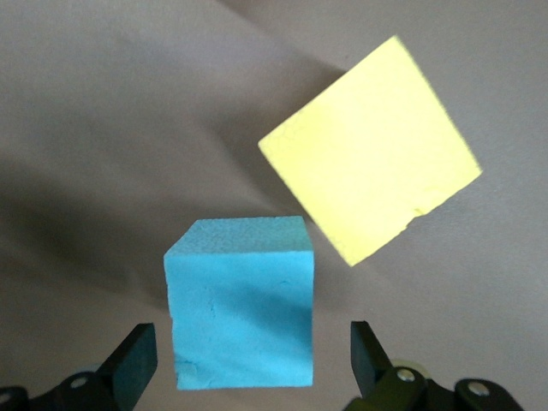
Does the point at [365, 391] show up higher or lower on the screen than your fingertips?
lower

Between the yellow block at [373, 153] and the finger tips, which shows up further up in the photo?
the yellow block at [373, 153]

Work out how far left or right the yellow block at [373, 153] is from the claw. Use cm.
4.4 right

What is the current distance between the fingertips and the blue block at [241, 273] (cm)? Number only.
4.9

